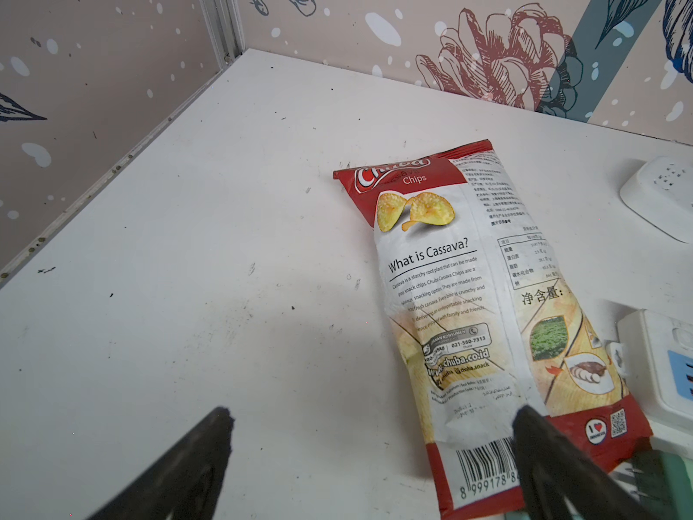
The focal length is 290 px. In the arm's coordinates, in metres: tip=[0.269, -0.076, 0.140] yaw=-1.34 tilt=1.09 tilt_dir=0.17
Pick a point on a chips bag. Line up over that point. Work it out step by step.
Chips bag: at (500, 345)
Going straight down, the gripper lands at: (346, 451)
Gap right in the image ≈ 0.111 m
Gap up in the image ≈ 0.060 m
Image right, in the arm's axes = (cos(yaw), sin(yaw)) = (cos(-1.34), sin(-1.34)) = (0.229, -0.973)
Image up, in the arm's axes = (-sin(yaw), cos(yaw)) = (0.973, 0.229)
Move = gap right · image right + gap up · image up = 0.111 · (0.229, -0.973) + 0.060 · (0.973, 0.229) = (0.084, -0.094) m
Target = tip + move = (0.269, -0.076) + (0.084, -0.094) = (0.353, -0.170) m
Length of the move = √(0.084² + (-0.094)²) = 0.126 m
Lined up already (within 0.02 m)? 0.126 ≥ 0.02, so no
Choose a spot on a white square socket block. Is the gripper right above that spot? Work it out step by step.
White square socket block: at (679, 197)
Going straight down, the gripper lands at: (346, 451)
Gap right in the image ≈ 0.369 m
Gap up in the image ≈ 0.224 m
Image right, in the arm's axes = (cos(yaw), sin(yaw)) = (cos(-1.34), sin(-1.34)) = (0.229, -0.973)
Image up, in the arm's axes = (-sin(yaw), cos(yaw)) = (0.973, 0.229)
Move = gap right · image right + gap up · image up = 0.369 · (0.229, -0.973) + 0.224 · (0.973, 0.229) = (0.302, -0.308) m
Target = tip + move = (0.269, -0.076) + (0.302, -0.308) = (0.571, -0.384) m
Length of the move = √(0.302² + (-0.308)²) = 0.431 m
Lined up (within 0.02 m)? 0.431 ≥ 0.02, so no
